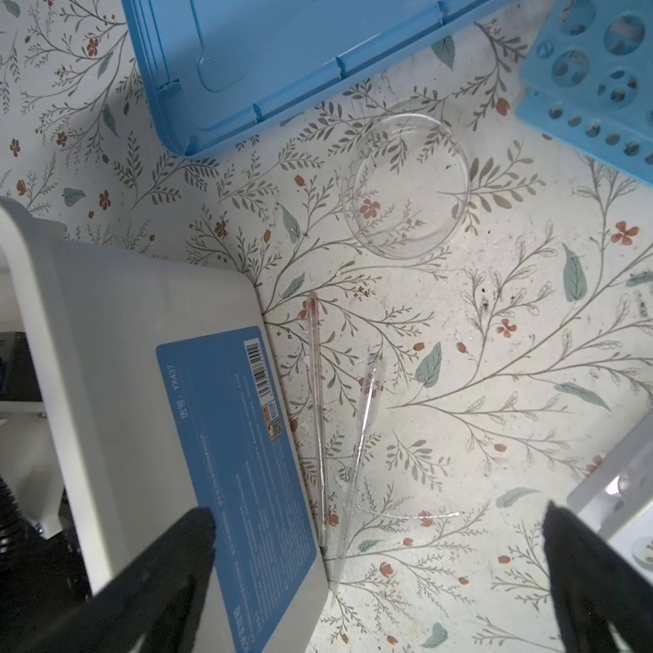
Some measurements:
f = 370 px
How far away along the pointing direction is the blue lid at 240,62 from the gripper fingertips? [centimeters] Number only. 28.5
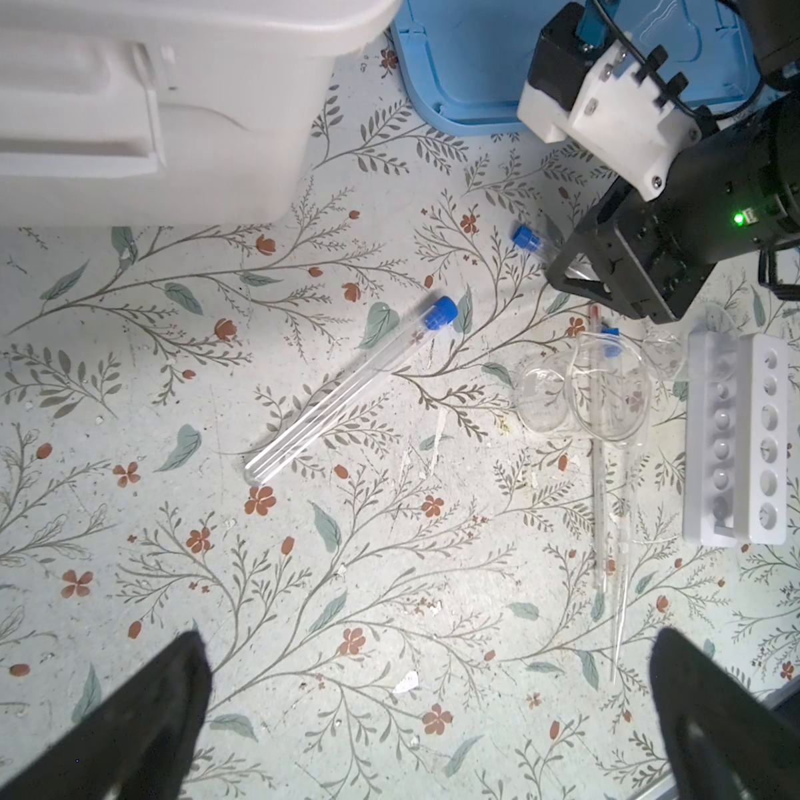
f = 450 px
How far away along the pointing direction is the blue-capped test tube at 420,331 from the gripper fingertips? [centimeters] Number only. 22.1
